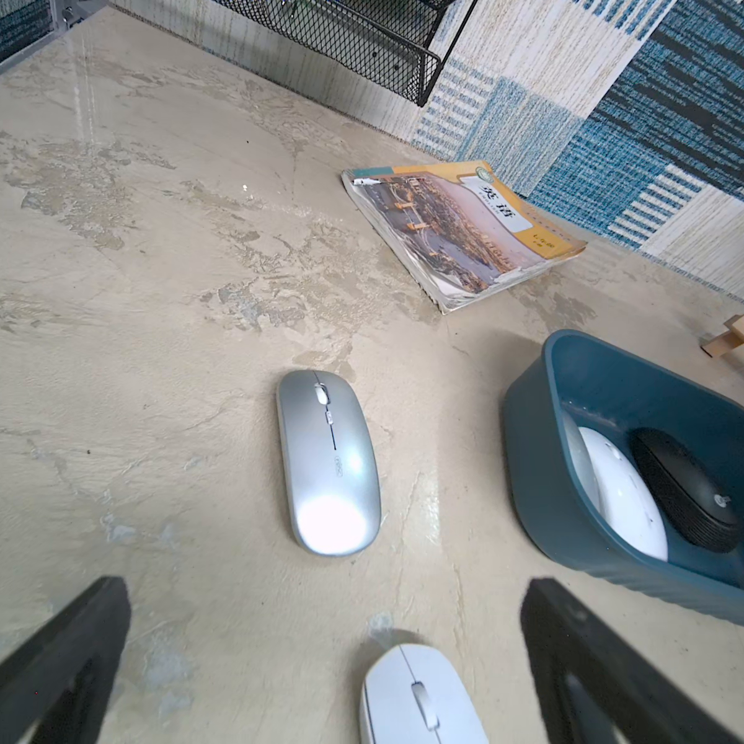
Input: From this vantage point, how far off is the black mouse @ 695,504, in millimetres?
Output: roughly 318 millimetres
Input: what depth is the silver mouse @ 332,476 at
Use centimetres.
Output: roughly 23.2 centimetres
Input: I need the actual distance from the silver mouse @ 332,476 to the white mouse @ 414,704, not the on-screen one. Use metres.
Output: roughly 0.102 metres
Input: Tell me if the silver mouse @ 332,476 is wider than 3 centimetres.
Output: yep
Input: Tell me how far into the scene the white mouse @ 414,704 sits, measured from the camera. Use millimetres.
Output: roughly 187 millimetres
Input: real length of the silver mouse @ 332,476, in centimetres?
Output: roughly 10.3 centimetres
